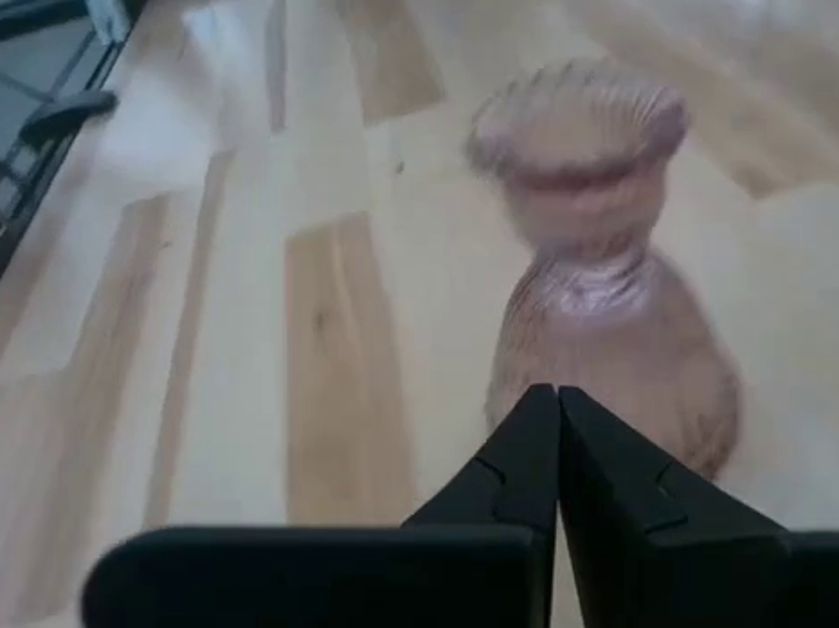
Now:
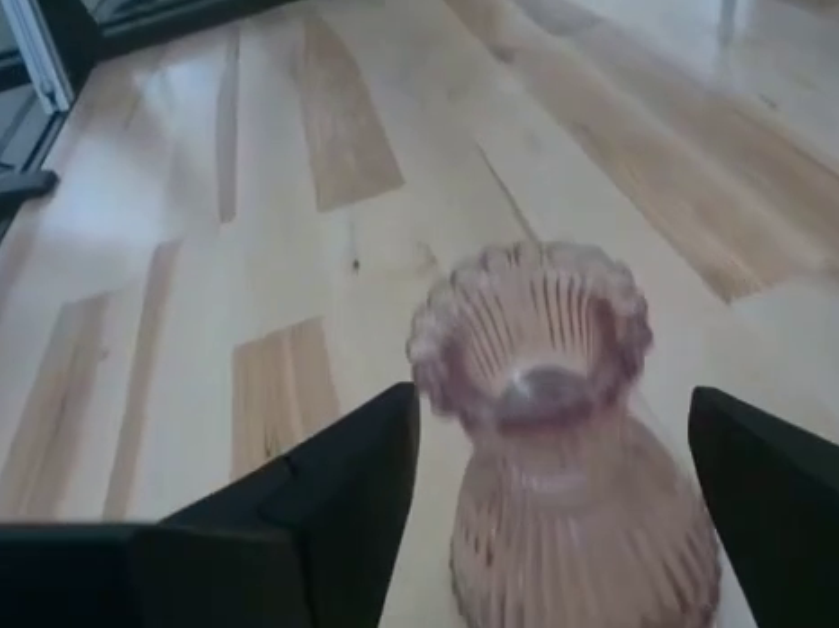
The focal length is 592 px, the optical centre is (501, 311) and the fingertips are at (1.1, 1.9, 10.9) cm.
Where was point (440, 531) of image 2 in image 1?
[477, 388]
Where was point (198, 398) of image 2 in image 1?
[254, 280]
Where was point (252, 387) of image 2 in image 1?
[304, 271]
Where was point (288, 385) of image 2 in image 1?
[337, 269]
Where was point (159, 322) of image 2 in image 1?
[216, 218]
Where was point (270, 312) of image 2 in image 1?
[321, 206]
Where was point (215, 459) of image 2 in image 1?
[270, 331]
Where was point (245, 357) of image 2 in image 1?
[297, 245]
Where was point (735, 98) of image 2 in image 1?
[780, 22]
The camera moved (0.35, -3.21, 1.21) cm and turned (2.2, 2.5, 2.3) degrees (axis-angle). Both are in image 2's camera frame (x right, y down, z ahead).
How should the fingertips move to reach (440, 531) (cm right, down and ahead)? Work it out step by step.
In image 1: (477, 388)
Lens distortion: small
Corrected for the turn = (477, 388) rotated by (-2.2, -2.5, -2.3) degrees = (454, 413)
Disparity in y = 413 - 531 = -118 px
Pixels from centre = 413 - 311 = 102 px
Depth = (focal length * move down - pixels from centre * move ahead) / disparity = (592 * (-3.21) - 102 * 1.21) / (-118) = (-1900.32 - 123.42) / (-118) = -2023.74 / (-118) = 17.2 cm
Right of the camera = (x - centre x) * depth / focal length = (440 - 501) * 17.2 / 592 = -1.8 cm
Down from the camera = (y - centre y) * depth / focal length = (531 - 311) * 17.2 / 592 = 6.4 cm
From the fingertips = (right, down, depth) - fingertips = (-1.8, 6.4, 17.2) - (1.1, 1.9, 10.9) = (-2.9, 4.5, 6.3) cm
If I closed now, would that point be between the fingertips? no
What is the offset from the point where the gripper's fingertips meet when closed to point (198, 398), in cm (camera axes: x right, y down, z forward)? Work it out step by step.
In image 1: (254, 280)
Lens distortion: small
Corrected for the turn = (254, 280) rotated by (-2.2, -2.5, -2.3) degrees = (223, 313)
Disparity in y = 313 - 398 = -85 px
Pixels from centre = 313 - 311 = 2 px
Depth = (focal length * move down - pixels from centre * move ahead) / disparity = (592 * (-3.21) - 2 * 1.21) / (-85) = (-1900.32 - 2.42) / (-85) = -1902.74 / (-85) = 22.4 cm
Right of the camera = (x - centre x) * depth / focal length = (198 - 501) * 22.4 / 592 = -11.5 cm
Down from the camera = (y - centre y) * depth / focal length = (398 - 311) * 22.4 / 592 = 3.3 cm
From the fingertips = (right, down, depth) - fingertips = (-11.5, 3.3, 22.4) - (1.1, 1.9, 10.9) = (-12.6, 1.4, 11.5) cm
If I closed now, would that point be between the fingertips? no
